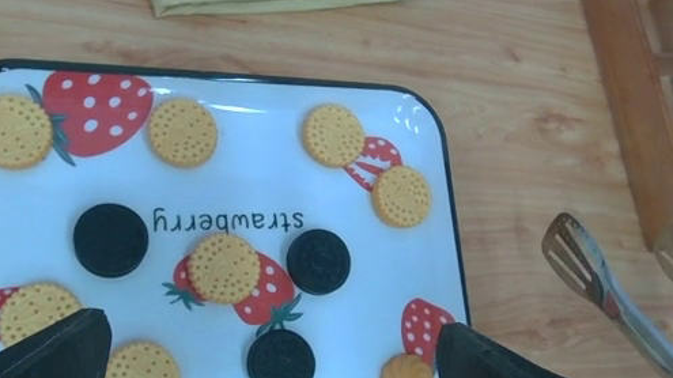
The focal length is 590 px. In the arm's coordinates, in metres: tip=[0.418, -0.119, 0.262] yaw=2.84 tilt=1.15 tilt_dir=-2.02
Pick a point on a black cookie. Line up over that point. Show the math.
Black cookie: pixel (109, 235)
Going straight down, the gripper lands at: (152, 373)
Error right in the picture ≈ -0.034 m
Error up in the picture ≈ 0.085 m
Picture right, in the arm's axes = (cos(yaw), sin(yaw)) = (cos(2.84), sin(2.84)) = (-0.955, 0.297)
Picture up, in the arm's axes = (-sin(yaw), cos(yaw)) = (-0.297, -0.955)
Move = error right × picture right + error up × picture up = -0.034 × (-0.955, 0.297) + 0.085 × (-0.297, -0.955) = (0.007, -0.091) m
Target = tip + move = (0.418, -0.119) + (0.007, -0.091) = (0.425, -0.210) m
Distance to move = √(0.007² + (-0.091)²) = 0.091 m
Already lined up (within 0.02 m)? 0.091 ≥ 0.02, so no
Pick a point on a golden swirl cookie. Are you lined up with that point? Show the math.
Golden swirl cookie: pixel (405, 374)
Going straight down, the gripper lands at: (152, 373)
Error right in the picture ≈ 0.178 m
Error up in the picture ≈ 0.005 m
Picture right, in the arm's axes = (cos(yaw), sin(yaw)) = (cos(2.84), sin(2.84)) = (-0.955, 0.297)
Picture up, in the arm's axes = (-sin(yaw), cos(yaw)) = (-0.297, -0.955)
Move = error right × picture right + error up × picture up = 0.178 × (-0.955, 0.297) + 0.005 × (-0.297, -0.955) = (-0.171, 0.048) m
Target = tip + move = (0.418, -0.119) + (-0.171, 0.048) = (0.247, -0.071) m
Distance to move = √((-0.171)² + 0.048²) = 0.178 m
Lined up (within 0.02 m)? 0.178 ≥ 0.02, so no
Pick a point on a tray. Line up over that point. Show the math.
Tray: pixel (261, 193)
Going straight down, the gripper lands at: (152, 373)
Error right in the picture ≈ 0.068 m
Error up in the picture ≈ 0.128 m
Picture right, in the arm's axes = (cos(yaw), sin(yaw)) = (cos(2.84), sin(2.84)) = (-0.955, 0.297)
Picture up, in the arm's axes = (-sin(yaw), cos(yaw)) = (-0.297, -0.955)
Move = error right × picture right + error up × picture up = 0.068 × (-0.955, 0.297) + 0.128 × (-0.297, -0.955) = (-0.103, -0.102) m
Target = tip + move = (0.418, -0.119) + (-0.103, -0.102) = (0.315, -0.221) m
Distance to move = √((-0.103)² + (-0.102)²) = 0.145 m
Already lined up (within 0.02 m)? 0.145 ≥ 0.02, so no
